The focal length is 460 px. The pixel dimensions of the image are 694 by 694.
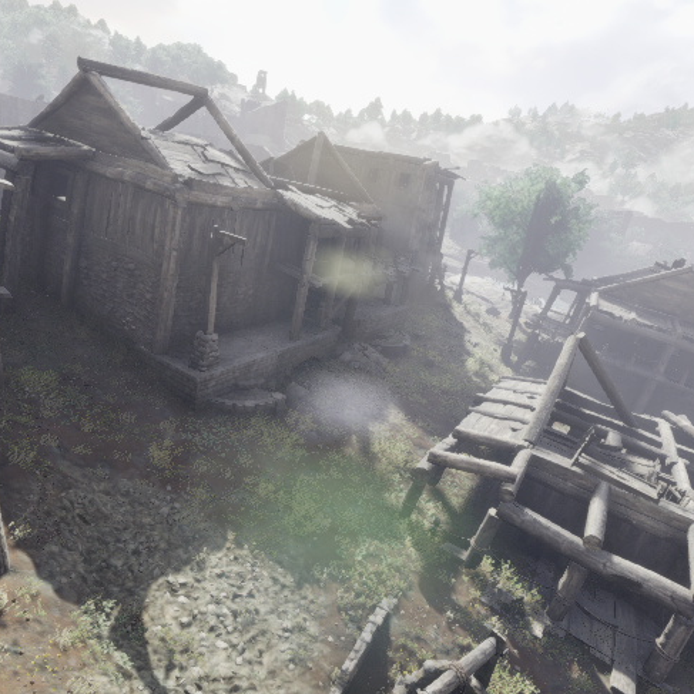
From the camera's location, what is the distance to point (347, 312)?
23340 millimetres

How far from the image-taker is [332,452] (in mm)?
15822

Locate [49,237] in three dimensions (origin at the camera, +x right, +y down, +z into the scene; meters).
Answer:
(-11.75, -4.36, 17.90)

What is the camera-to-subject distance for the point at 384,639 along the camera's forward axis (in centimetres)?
1039

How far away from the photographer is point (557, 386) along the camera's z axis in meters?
15.8

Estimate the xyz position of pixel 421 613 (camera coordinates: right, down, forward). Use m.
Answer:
(1.79, 6.42, 11.27)

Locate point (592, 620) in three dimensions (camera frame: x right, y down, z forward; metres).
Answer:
(6.47, 7.20, 12.29)

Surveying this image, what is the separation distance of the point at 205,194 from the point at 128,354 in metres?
6.27

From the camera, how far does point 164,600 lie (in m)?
9.64

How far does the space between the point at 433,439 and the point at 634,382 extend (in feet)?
56.4

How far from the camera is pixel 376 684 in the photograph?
9.43m

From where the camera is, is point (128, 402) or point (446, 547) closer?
point (446, 547)

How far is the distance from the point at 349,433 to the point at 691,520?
34.2 ft

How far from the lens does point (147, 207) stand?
15170mm

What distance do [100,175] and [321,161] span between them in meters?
14.3

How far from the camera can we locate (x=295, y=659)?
947 centimetres

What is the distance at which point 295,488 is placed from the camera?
13.4 meters

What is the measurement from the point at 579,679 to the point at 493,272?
225ft

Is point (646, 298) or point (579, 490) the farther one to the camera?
point (646, 298)

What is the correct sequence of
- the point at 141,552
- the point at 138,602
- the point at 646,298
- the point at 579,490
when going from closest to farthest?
the point at 138,602, the point at 141,552, the point at 579,490, the point at 646,298

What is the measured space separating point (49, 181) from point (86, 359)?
744cm

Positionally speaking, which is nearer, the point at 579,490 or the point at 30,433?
the point at 30,433

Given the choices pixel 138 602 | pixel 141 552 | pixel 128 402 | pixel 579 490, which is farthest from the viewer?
pixel 128 402
